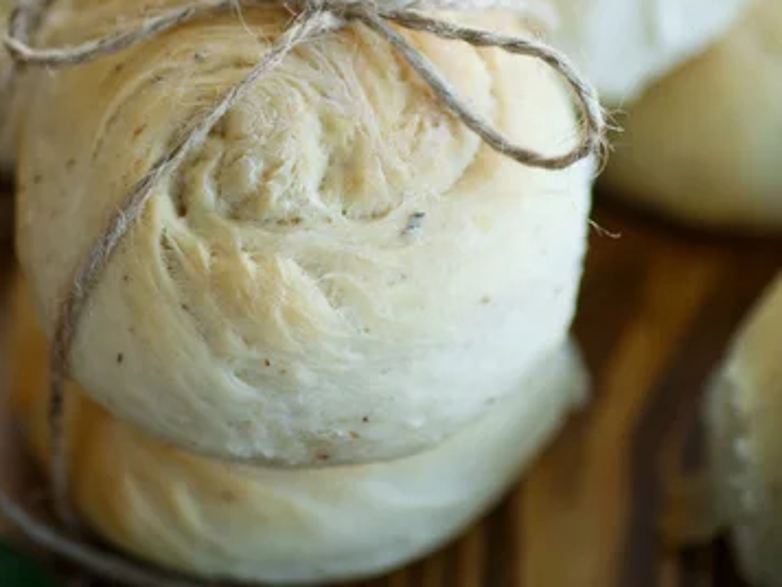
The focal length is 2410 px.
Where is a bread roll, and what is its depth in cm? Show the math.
Pixel: (288, 498)
Opposite edges: (33, 450), (507, 485)
Size in the image = √((507 - 33)² + (485 - 450)²) = 475 px
Physical size ≈ 6.4 cm
Distance from the camera = focal length · physical size / size in the image = 2410 · 6.4 / 475 = 32.5 cm
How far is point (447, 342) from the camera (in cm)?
28.1
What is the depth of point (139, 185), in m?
0.279
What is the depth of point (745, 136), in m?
0.366
